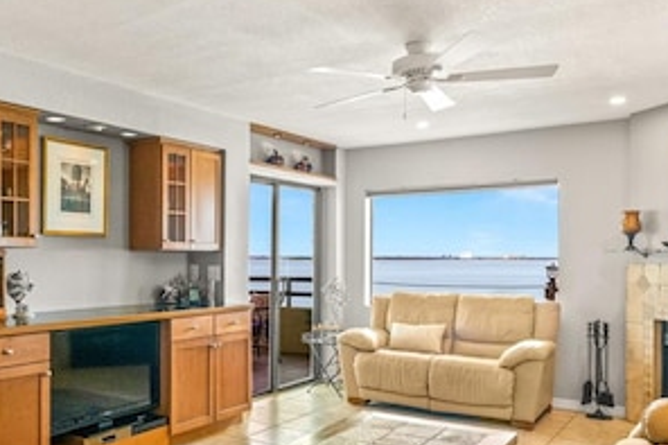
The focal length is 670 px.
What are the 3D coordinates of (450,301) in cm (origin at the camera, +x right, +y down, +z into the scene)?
(104, 75, 650)

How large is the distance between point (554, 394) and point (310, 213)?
2.91 metres

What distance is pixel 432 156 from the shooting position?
702 cm

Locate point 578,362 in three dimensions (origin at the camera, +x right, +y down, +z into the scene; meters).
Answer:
(2.09, 1.25, 6.26)

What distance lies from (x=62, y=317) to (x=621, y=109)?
4.58m

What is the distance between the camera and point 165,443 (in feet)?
14.0

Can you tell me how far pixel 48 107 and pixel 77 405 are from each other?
1786 millimetres

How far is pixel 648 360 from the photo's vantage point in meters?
5.71

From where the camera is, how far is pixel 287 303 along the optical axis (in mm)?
7142

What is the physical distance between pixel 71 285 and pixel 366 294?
367 centimetres

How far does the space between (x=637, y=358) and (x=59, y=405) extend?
4516mm

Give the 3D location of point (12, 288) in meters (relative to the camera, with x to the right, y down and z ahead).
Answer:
(-1.92, 0.39, 3.77)

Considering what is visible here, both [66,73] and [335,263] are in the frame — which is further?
[335,263]

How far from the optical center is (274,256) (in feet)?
21.5

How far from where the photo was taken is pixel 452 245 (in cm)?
723

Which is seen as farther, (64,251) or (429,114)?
(429,114)

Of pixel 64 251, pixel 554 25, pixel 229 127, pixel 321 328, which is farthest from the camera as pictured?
pixel 321 328

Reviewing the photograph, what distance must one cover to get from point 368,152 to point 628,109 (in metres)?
2.45

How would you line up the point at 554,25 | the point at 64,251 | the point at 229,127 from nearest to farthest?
the point at 554,25
the point at 64,251
the point at 229,127

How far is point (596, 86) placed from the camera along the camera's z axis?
5025 mm

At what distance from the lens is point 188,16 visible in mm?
3230

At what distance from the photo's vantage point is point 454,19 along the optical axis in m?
3.43

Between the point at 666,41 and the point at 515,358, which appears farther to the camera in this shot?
the point at 515,358
